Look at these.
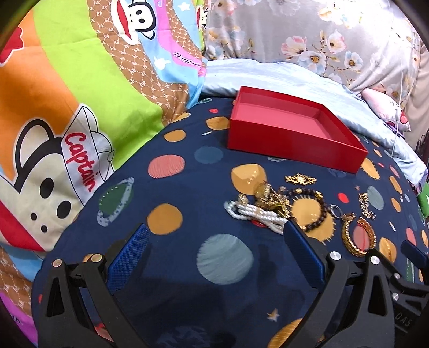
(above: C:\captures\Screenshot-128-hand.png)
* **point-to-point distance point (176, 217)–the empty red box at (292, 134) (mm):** 181
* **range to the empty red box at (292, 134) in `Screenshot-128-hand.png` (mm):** 206
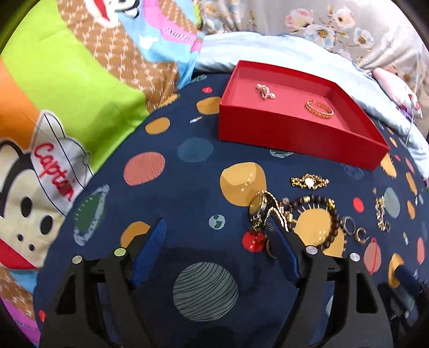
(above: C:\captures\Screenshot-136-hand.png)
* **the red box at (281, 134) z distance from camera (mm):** 167
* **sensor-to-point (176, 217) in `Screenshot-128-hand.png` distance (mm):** 155
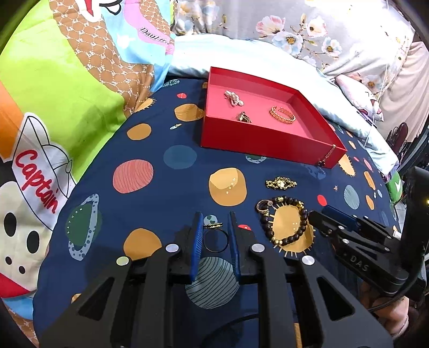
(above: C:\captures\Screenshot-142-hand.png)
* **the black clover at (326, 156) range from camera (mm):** 220
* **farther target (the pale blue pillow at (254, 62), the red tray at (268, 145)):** pale blue pillow
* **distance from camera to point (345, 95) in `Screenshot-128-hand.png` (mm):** 754
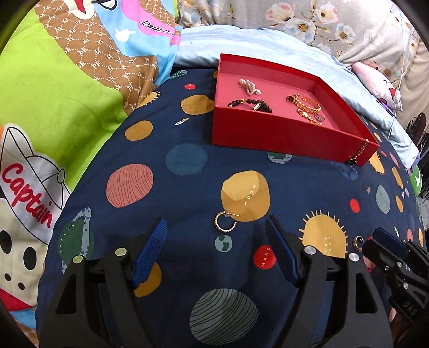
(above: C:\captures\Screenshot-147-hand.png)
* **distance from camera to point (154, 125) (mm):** 189
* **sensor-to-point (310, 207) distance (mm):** 141
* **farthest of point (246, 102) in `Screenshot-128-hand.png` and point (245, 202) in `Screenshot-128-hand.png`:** point (246, 102) in `Screenshot-128-hand.png`
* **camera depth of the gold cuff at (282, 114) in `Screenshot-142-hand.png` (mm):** 335
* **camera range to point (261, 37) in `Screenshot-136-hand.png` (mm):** 704
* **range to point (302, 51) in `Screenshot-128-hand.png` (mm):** 783
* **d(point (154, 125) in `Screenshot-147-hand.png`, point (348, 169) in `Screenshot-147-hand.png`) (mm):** 268
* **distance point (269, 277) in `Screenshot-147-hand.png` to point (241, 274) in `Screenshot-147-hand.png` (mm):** 22
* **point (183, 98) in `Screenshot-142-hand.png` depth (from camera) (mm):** 294
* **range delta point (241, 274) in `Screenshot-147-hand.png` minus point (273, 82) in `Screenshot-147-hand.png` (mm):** -206
